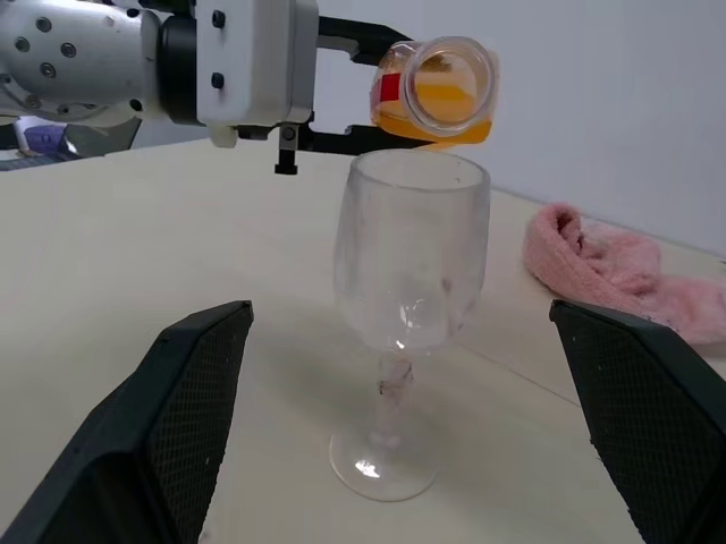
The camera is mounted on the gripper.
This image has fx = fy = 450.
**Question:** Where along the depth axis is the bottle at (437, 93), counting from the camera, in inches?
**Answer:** 7.3 in.

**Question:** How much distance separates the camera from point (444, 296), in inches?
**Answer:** 7.3 in.

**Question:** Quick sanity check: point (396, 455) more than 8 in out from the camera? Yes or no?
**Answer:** Yes.

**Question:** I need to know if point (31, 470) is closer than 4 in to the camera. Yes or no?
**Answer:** No.

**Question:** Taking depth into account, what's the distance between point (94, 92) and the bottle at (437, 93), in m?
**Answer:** 0.149 m.

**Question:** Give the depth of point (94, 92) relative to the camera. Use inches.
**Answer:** 7.6 in.

